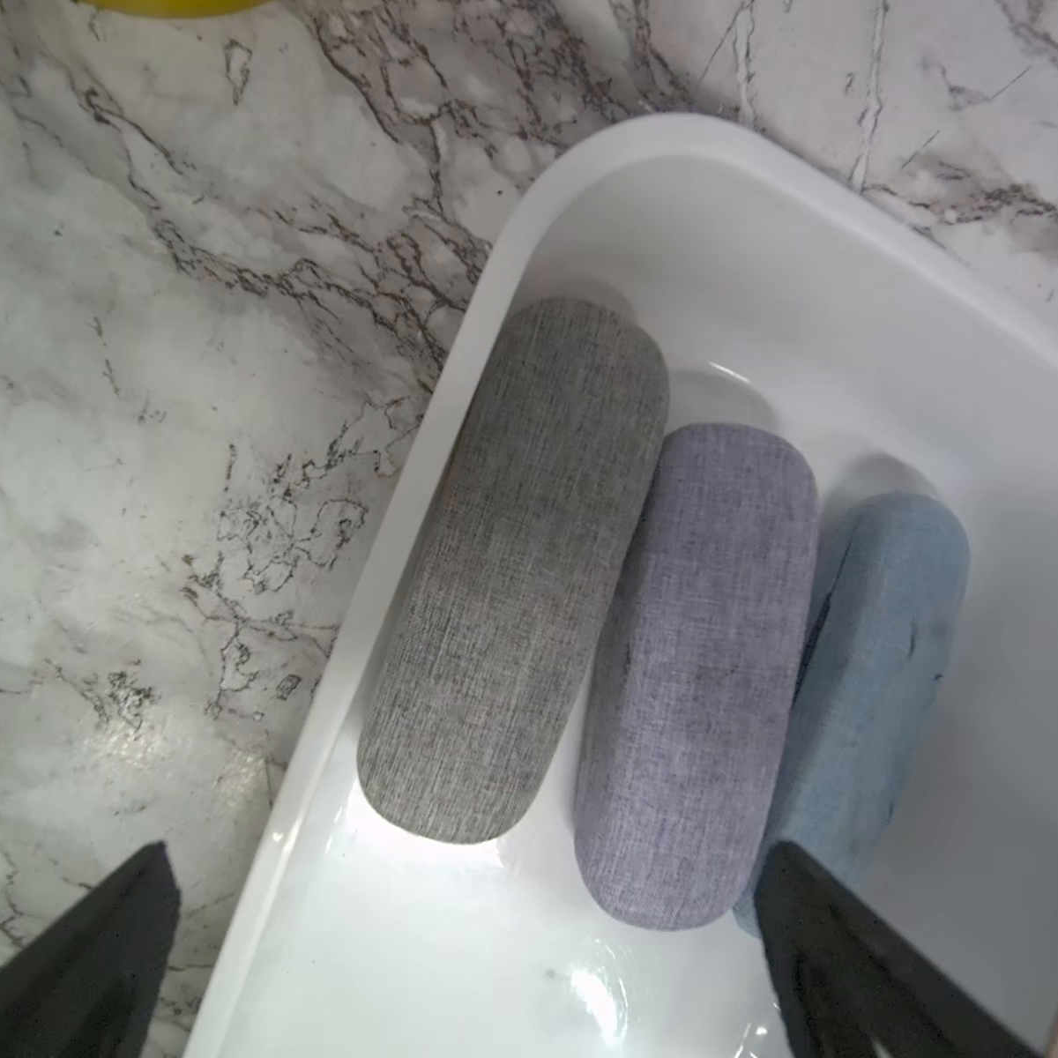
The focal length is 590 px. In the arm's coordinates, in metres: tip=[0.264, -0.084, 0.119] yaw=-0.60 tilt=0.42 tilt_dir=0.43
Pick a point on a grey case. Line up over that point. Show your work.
Grey case: at (506, 568)
Spot straight below the gripper: (391, 691)
Offset right in the image ~ 0.033 m
Offset up in the image ~ 0.033 m
Image right, in the arm's axes = (cos(yaw), sin(yaw)) = (cos(-0.60), sin(-0.60)) = (0.825, -0.565)
Image up, in the arm's axes = (-sin(yaw), cos(yaw)) = (0.565, 0.825)
Move = offset right * image right + offset up * image up = 0.033 * (0.825, -0.565) + 0.033 * (0.565, 0.825) = (0.046, 0.009) m
Target = tip + move = (0.264, -0.084) + (0.046, 0.009) = (0.310, -0.075) m
Distance to move = sqrt(0.046**2 + 0.009**2) = 0.047 m
Lined up already (within 0.02 m)? 0.047 >= 0.02, so no
